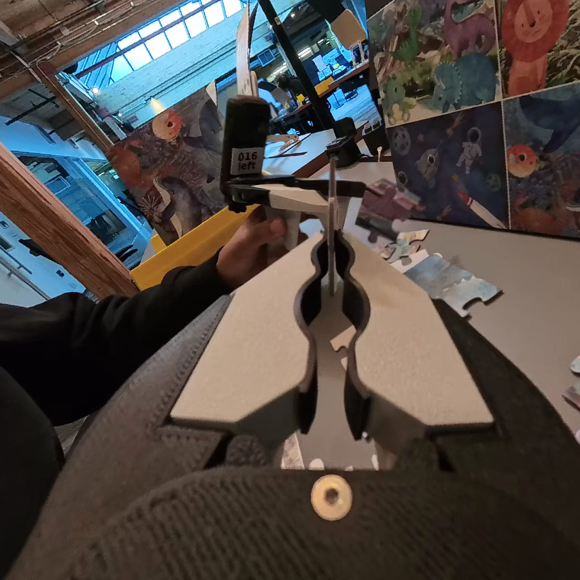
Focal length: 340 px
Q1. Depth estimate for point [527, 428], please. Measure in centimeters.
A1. Around 6.0 centimeters

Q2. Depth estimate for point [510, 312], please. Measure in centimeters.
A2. Around 22.3 centimeters

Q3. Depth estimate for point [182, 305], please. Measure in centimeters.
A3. Around 41.4 centimeters

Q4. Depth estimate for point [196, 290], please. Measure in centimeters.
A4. Around 40.8 centimeters

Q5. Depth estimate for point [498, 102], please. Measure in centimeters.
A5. Around 24.0 centimeters

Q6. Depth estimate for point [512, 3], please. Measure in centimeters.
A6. Around 20.1 centimeters

